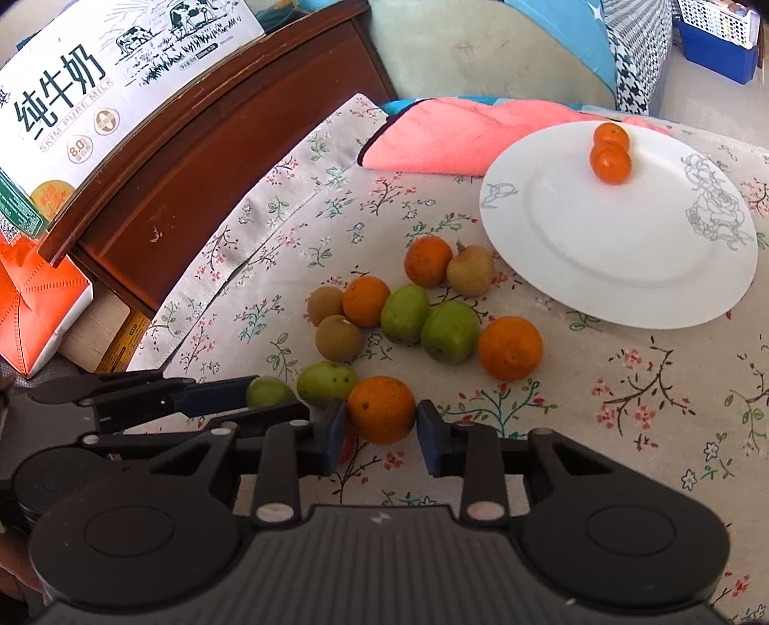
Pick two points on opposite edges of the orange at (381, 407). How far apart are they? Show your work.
Actual size ≈ 2.9 cm
Opposite edges: (381, 376), (381, 445)
Apparent size = 445 - 376 = 69 px
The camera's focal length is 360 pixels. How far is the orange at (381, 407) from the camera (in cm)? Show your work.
Distance from the camera = focal length · actual size / apparent size = 360 · 2.9 / 69 = 15.1 cm
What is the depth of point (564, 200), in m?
0.214
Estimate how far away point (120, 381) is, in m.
0.164
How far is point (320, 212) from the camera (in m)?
0.338
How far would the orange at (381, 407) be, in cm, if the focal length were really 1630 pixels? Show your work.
Distance from the camera = focal length · actual size / apparent size = 1630 · 2.9 / 69 = 68.5 cm
